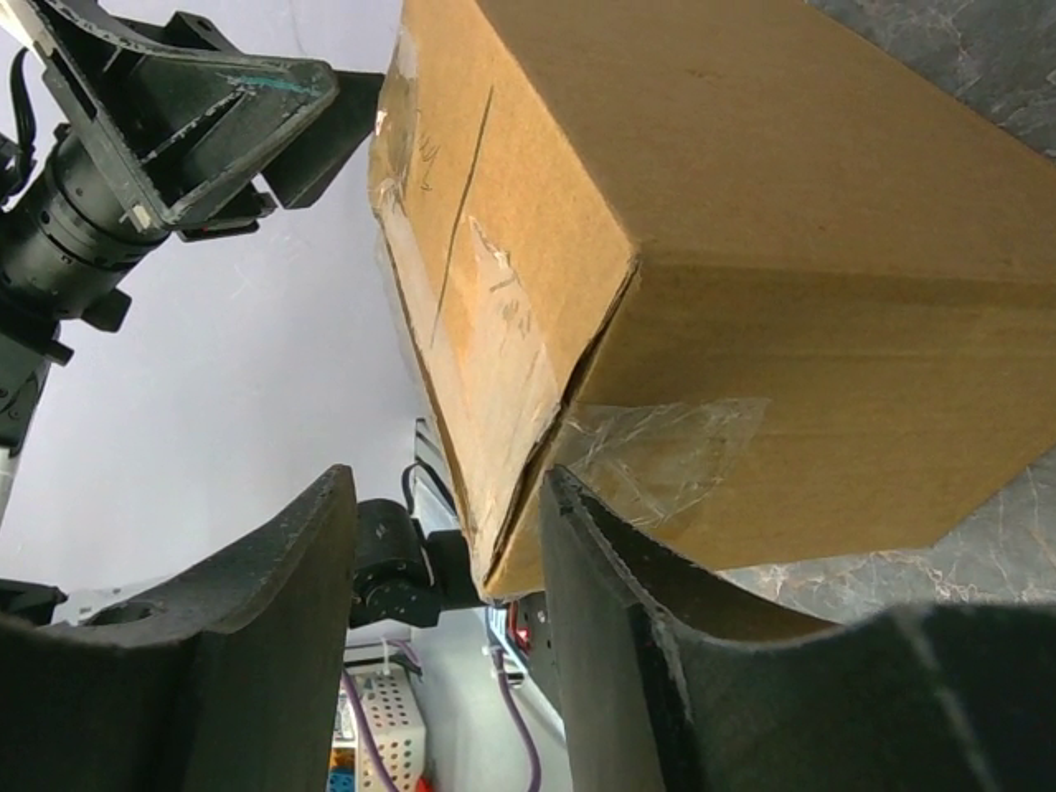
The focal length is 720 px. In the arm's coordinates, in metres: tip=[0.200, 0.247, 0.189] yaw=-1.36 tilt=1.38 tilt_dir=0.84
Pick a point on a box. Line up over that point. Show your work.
Box: at (776, 304)
Where the gripper would land: (718, 470)
Error right in the image ≈ 0.037 m
Error up in the image ≈ 0.034 m
Image right, in the arm's axes = (cos(yaw), sin(yaw)) = (cos(-1.36), sin(-1.36)) = (0.209, -0.978)
Image up, in the arm's axes = (-sin(yaw), cos(yaw)) = (0.978, 0.209)
Move = error right × image right + error up × image up = 0.037 × (0.209, -0.978) + 0.034 × (0.978, 0.209) = (0.041, -0.029) m
Target = tip + move = (0.200, 0.247) + (0.041, -0.029) = (0.241, 0.218) m
Distance to move = √(0.041² + (-0.029)²) = 0.050 m
Lined up to begin with (within 0.02 m)? 0.050 ≥ 0.02, so no
